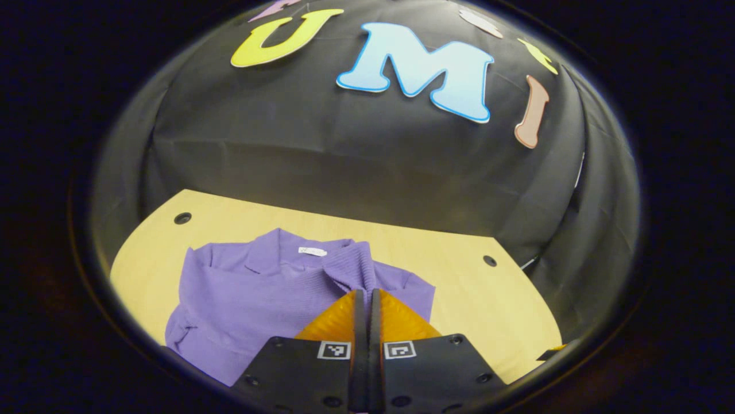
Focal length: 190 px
Question: At what distance from the camera does the surface at (447, 184) appear? Round it. Spell it out.
Answer: Forty-six centimetres.

Question: Need depth of the surface at (359, 311) from the camera. Round it. Spell it out.
Answer: Eleven centimetres.

Question: So is the surface at (383, 281) further from the camera than 46 centimetres, would you say? Return a boolean.
Answer: False

Question: Work out how far the surface at (483, 111) is from the camera's viewpoint. Round it. Spell it out.
Answer: Thirty-four centimetres.

Question: Not the pixel distance, the real one: how far is the surface at (359, 311) from the surface at (483, 111)? Round it. Spell it out.
Answer: Fifty-four centimetres.

Question: is the camera less than 20 centimetres away from the surface at (395, 112)
Return a boolean.
Answer: False

